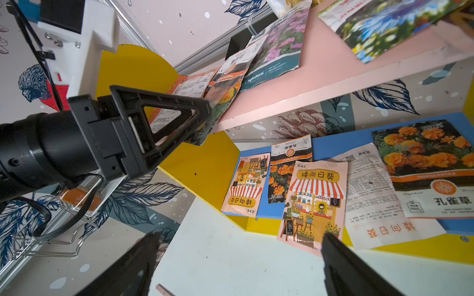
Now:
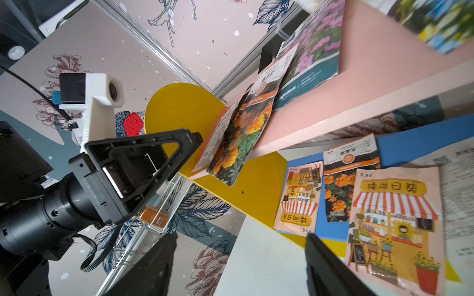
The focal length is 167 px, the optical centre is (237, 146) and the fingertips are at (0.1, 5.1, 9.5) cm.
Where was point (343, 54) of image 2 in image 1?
[303, 53]
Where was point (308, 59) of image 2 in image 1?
[276, 51]
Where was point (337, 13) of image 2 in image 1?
[302, 22]
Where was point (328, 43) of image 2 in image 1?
[293, 43]
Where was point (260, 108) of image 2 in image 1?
[230, 84]
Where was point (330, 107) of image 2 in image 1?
[290, 91]
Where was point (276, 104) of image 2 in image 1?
[244, 86]
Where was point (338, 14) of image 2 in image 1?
[302, 22]
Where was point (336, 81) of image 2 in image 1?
[296, 73]
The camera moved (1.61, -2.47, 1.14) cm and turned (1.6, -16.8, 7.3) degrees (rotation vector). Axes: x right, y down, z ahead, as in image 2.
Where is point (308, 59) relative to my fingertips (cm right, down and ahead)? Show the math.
In image 1: (276, 51)
Lens distortion: small, but non-square pixels can throw off triangulation
Depth: about 16.6 cm
Right of the camera: about 7.0 cm
Down from the camera: about -8.1 cm
Offset = (right, down, depth) - fingertips = (7.0, -8.1, 16.6) - (0.1, 5.1, 9.5) = (6.9, -13.2, 7.1) cm
Would closing now pinch that exact spot? no
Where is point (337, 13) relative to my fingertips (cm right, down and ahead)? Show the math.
In image 1: (302, 22)
Lens distortion: small
With the camera's turn undone = (302, 22) rotated by (-1.6, 16.8, -7.3) degrees = (345, -2)
Disparity in y = -2 - 13 = -15 px
Pixels from centre = -2 - 146 = -148 px
Depth = (focal length * move down - pixels from centre * move ahead) / disparity = (167 * (-2.47) - (-148) * 1.14) / (-15) = (-412.49 - (-168.72)) / (-15) = -243.77 / (-15) = 16.3 cm
Right of the camera: about 9.8 cm
Down from the camera: about -12.2 cm
Offset = (right, down, depth) - fingertips = (9.8, -12.2, 16.3) - (0.1, 5.1, 9.5) = (9.7, -17.3, 6.8) cm
Would closing now pinch that exact spot? no
